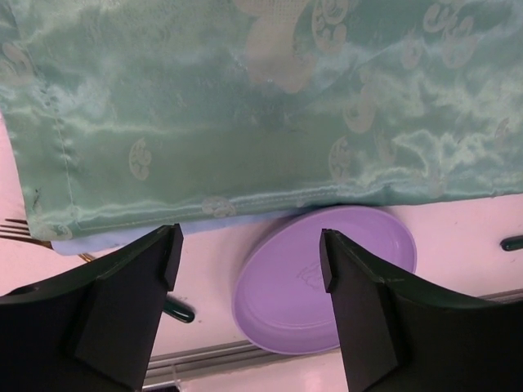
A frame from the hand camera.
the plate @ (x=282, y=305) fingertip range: 9 in.
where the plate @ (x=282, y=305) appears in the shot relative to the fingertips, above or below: Below.
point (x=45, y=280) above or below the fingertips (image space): Below.
